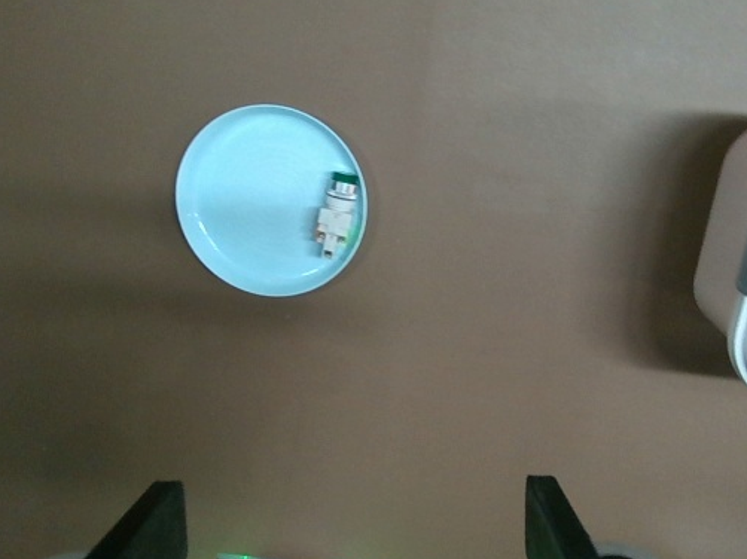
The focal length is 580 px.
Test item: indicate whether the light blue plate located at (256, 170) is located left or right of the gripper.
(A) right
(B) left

B

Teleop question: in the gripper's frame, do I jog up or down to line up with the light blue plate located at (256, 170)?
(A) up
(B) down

A

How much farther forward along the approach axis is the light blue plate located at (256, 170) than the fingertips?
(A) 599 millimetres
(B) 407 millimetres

B

